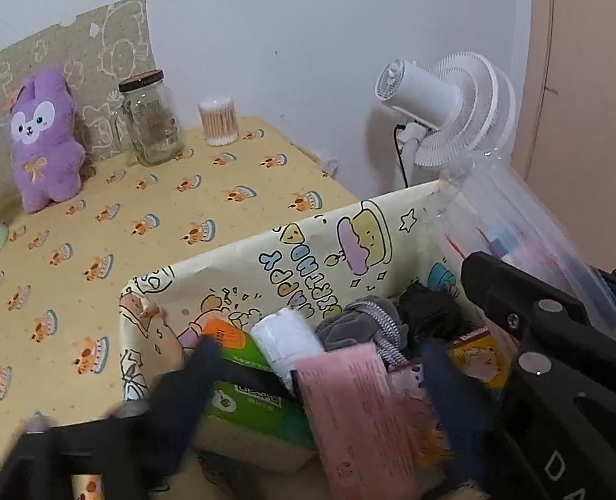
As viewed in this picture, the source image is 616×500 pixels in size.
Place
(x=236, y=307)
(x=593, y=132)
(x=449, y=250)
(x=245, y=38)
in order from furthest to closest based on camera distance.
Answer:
(x=593, y=132)
(x=245, y=38)
(x=236, y=307)
(x=449, y=250)

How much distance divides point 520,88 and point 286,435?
1.194 m

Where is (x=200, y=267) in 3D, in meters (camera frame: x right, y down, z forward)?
(-0.051, 0.008, 0.158)

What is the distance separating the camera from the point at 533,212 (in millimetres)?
103

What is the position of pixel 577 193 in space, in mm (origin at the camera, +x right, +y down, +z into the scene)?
(844, -177, 840)

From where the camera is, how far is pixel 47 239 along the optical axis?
0.371 m

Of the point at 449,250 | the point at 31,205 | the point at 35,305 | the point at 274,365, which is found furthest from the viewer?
the point at 31,205

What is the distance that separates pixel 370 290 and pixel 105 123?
1.873 feet

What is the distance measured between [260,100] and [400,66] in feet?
0.915

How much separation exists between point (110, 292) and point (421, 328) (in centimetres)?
27.3

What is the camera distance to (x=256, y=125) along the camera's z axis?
0.587 m

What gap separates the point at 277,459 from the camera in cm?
13.0

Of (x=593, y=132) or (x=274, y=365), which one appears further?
(x=593, y=132)

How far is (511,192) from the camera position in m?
0.110

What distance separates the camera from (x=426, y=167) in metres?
0.679

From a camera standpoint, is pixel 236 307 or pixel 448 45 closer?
pixel 236 307

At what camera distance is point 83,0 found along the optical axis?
14.68 inches

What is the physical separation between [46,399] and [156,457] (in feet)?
0.778

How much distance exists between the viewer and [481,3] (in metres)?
0.686

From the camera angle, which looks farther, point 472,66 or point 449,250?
point 472,66

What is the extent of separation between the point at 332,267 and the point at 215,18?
55.7 cm

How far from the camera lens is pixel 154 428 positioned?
0.068 metres

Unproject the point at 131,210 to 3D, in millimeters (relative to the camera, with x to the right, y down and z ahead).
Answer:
(-224, -50, 400)
